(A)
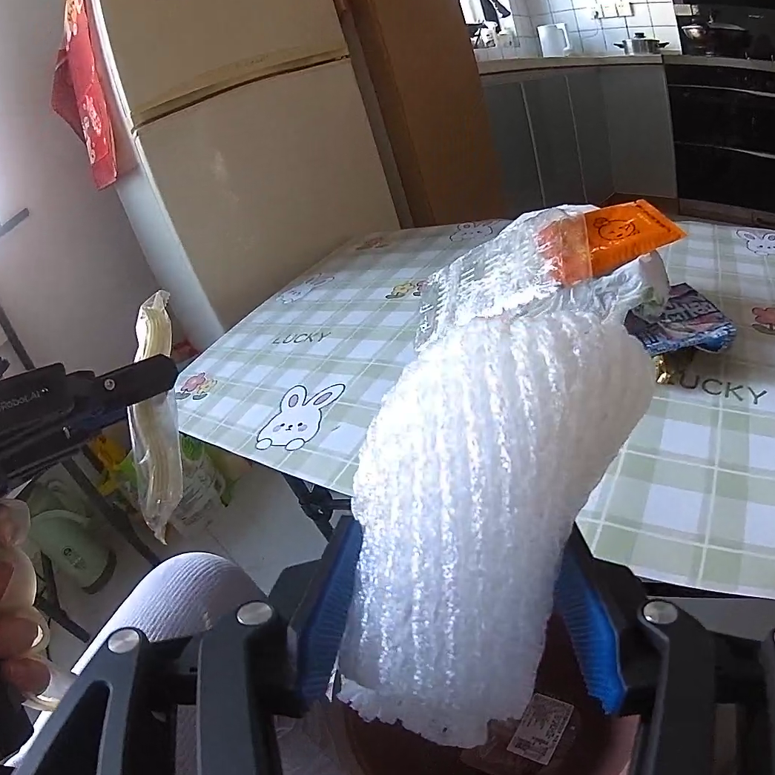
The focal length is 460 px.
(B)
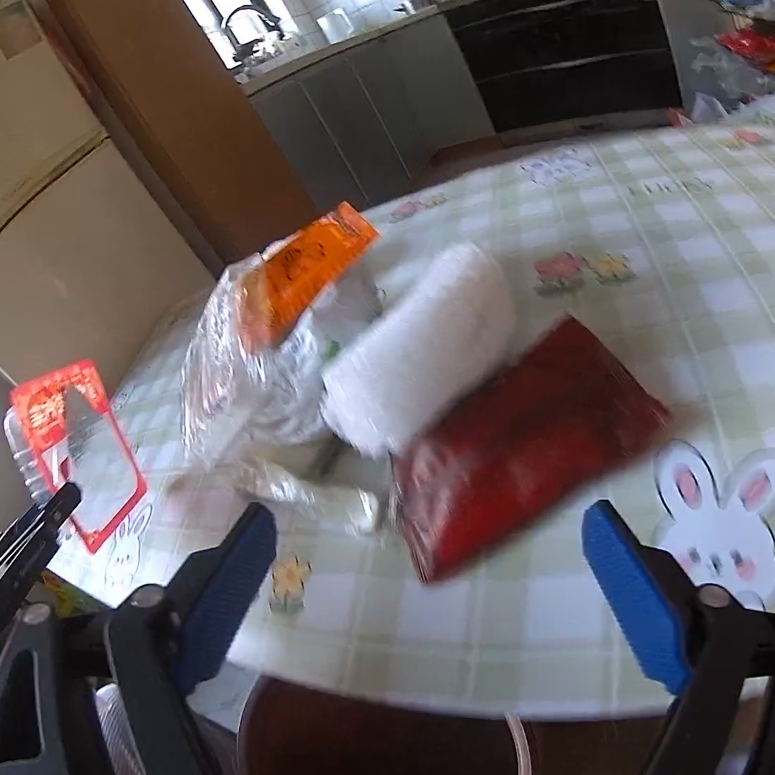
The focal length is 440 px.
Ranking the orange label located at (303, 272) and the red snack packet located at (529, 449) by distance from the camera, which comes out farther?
It's the orange label.
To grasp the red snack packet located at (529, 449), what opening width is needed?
I'd put it at 7.4 centimetres.
